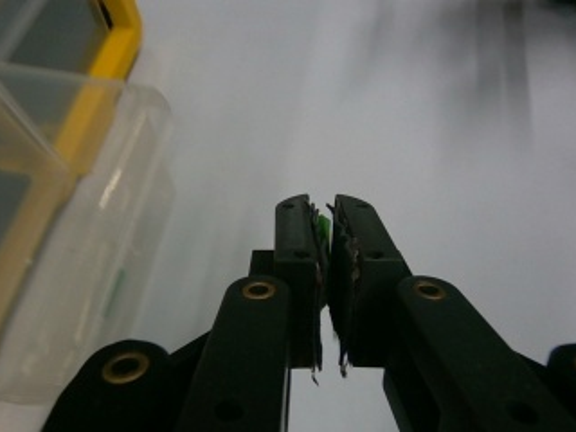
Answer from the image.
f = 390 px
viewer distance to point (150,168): 151 millimeters
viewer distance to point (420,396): 66 millimeters
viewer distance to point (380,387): 202 millimeters
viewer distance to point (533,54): 312 millimeters
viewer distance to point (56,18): 223 millimeters
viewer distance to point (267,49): 309 millimeters
